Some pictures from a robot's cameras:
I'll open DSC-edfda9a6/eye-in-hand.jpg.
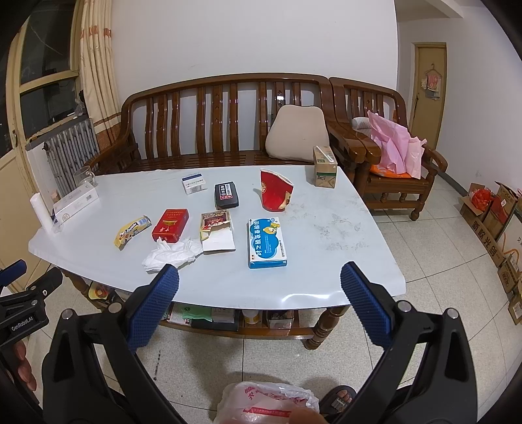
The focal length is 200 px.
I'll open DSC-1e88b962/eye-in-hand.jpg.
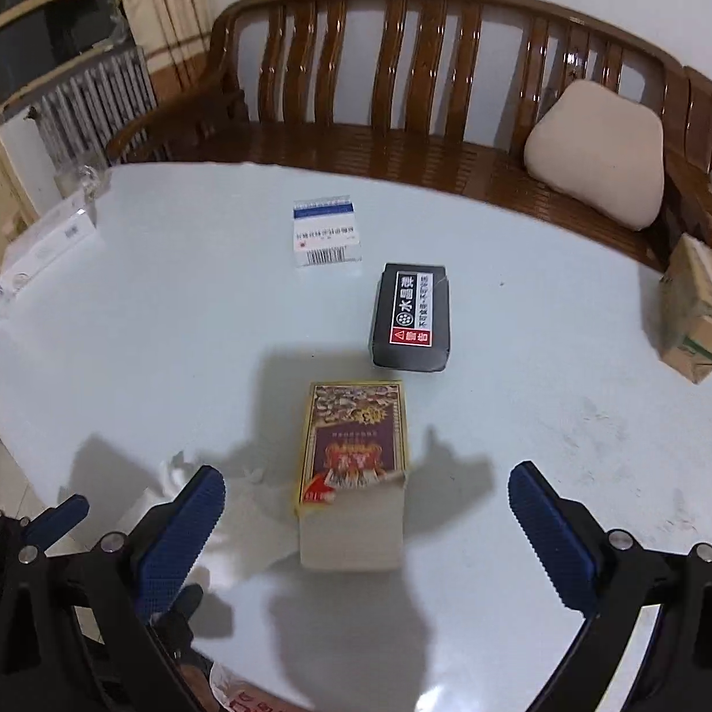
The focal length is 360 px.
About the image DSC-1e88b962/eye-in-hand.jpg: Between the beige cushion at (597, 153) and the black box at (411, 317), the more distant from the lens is the beige cushion.
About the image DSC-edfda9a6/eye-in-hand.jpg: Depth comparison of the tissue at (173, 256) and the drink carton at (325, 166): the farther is the drink carton.
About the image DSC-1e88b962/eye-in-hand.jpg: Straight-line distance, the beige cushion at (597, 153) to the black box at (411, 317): 89.4 centimeters.
